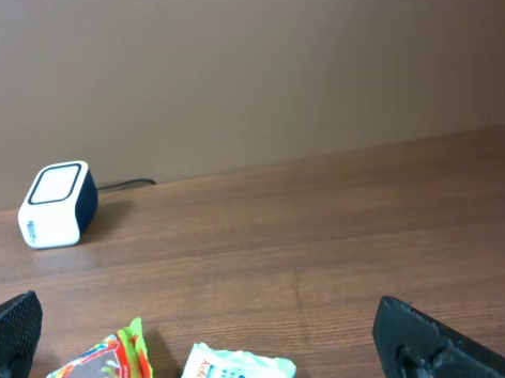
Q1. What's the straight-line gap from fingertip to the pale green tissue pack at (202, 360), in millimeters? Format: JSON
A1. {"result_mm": 189}

